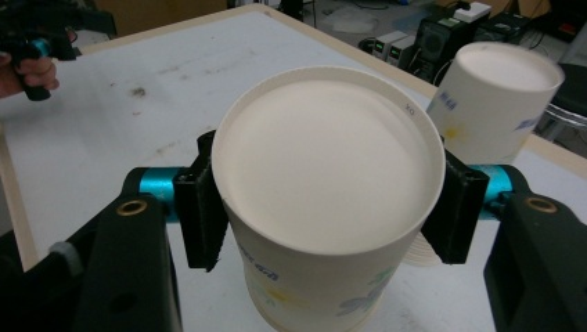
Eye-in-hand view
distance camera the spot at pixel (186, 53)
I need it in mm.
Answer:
543 millimetres
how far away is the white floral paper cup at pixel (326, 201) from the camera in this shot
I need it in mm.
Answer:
75 millimetres
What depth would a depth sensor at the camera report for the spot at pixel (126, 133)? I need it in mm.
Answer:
388 millimetres
